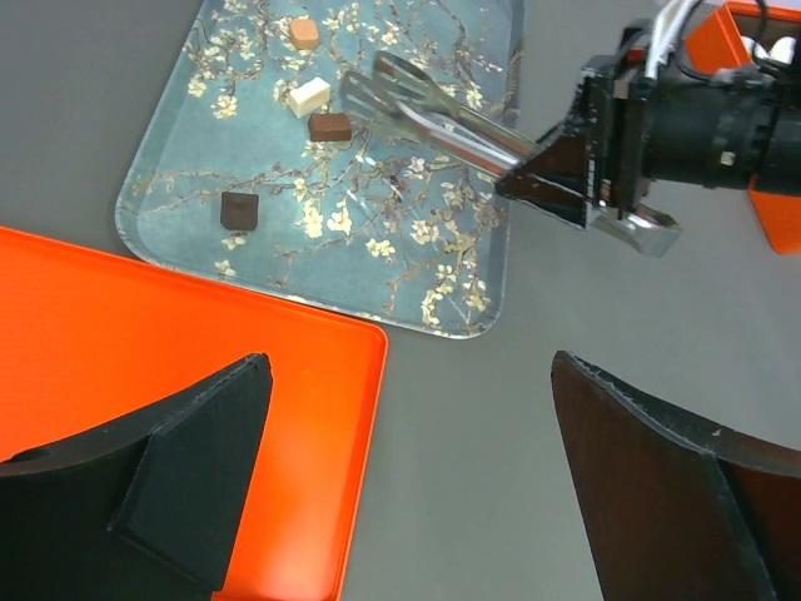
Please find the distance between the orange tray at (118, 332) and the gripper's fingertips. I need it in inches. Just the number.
10.7
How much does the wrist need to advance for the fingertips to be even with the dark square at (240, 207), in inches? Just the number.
8.2
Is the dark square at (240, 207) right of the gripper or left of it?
left
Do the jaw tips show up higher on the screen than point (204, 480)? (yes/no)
Yes.
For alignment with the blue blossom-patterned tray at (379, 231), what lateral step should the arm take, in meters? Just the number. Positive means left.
0.026
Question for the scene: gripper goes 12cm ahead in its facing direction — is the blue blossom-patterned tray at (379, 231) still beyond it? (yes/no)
Yes.
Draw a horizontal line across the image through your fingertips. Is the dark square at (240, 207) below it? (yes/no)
No.
